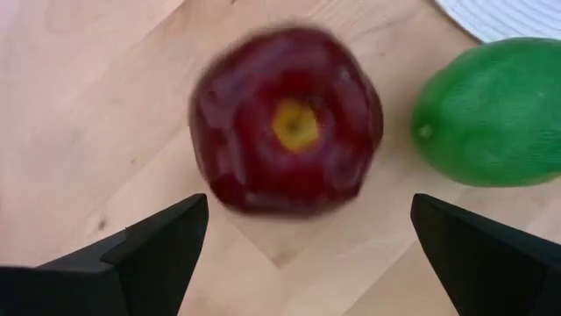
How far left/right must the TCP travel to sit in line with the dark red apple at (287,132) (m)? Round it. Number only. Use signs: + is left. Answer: 0.01
